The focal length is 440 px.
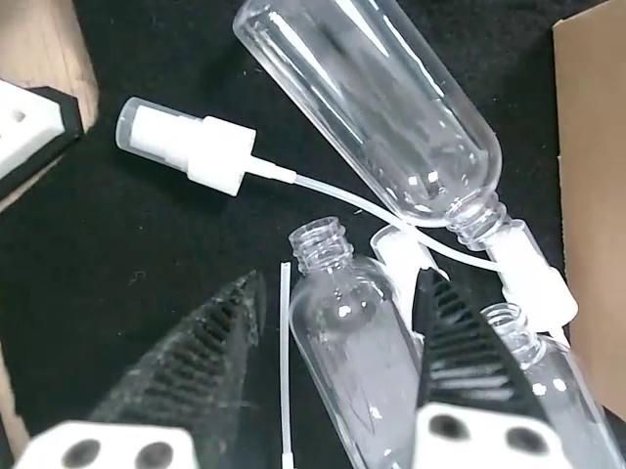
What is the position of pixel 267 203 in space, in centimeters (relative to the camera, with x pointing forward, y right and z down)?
(16.8, -1.5, -1.0)

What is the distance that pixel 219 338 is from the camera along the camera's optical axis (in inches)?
4.15

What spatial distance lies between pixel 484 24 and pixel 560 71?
3.5 cm

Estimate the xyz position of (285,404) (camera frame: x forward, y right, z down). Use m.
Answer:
(0.182, -0.009, 0.072)

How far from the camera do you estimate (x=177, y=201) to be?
16.4cm

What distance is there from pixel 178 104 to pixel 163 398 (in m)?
0.11

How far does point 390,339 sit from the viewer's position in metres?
0.14

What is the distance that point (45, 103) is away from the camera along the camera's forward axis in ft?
0.48

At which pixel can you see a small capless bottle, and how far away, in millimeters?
[353,336], 142 millimeters

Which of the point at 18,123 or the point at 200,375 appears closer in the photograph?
the point at 200,375

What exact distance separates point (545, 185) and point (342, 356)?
11.2 cm

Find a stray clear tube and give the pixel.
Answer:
(287, 362)

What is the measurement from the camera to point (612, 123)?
15.1 centimetres

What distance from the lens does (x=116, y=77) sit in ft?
0.51

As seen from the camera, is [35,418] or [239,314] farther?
[35,418]

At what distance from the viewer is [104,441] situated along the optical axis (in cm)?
7.5

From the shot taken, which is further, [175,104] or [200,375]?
[175,104]

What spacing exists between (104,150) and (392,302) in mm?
113

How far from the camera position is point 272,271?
173 mm
